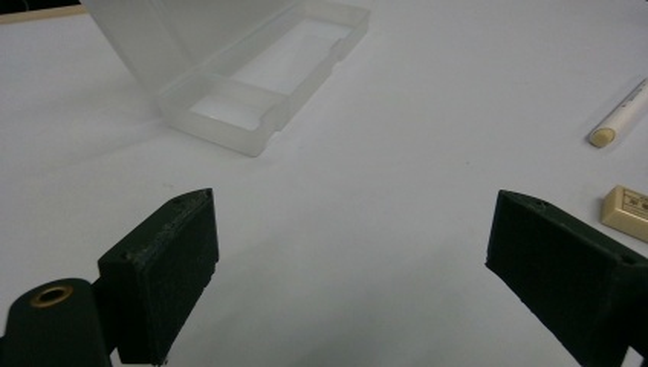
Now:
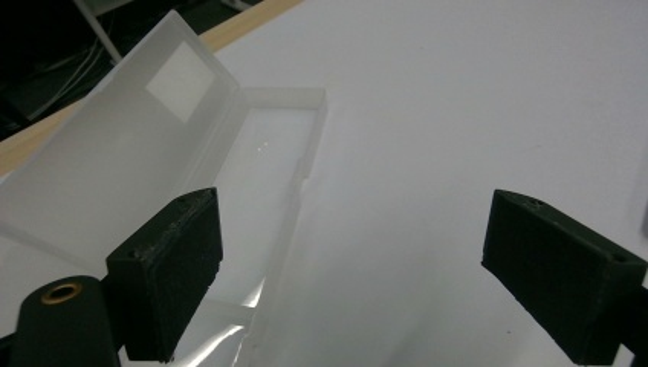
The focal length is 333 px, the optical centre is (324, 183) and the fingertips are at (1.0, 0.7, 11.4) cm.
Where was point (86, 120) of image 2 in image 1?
out of view
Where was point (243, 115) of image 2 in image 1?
[296, 22]
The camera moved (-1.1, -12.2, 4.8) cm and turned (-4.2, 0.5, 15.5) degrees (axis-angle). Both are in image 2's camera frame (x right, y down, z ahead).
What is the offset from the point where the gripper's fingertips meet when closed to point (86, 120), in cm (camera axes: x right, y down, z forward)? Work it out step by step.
Same point in image 1: out of view, so can't triangulate
Depth by eye ~ 17.2 cm
Right of the camera = (x - centre x) * depth / focal length = (86 - 324) * 17.2 / 333 = -12.3 cm
Down from the camera = (y - centre y) * depth / focal length = (120 - 183) * 17.2 / 333 = -3.3 cm
From the fingertips = (right, down, depth) - fingertips = (-12.3, -3.3, 17.2) - (1.0, 0.7, 11.4) = (-13.3, -4.0, 5.8) cm
Between the fingers? no
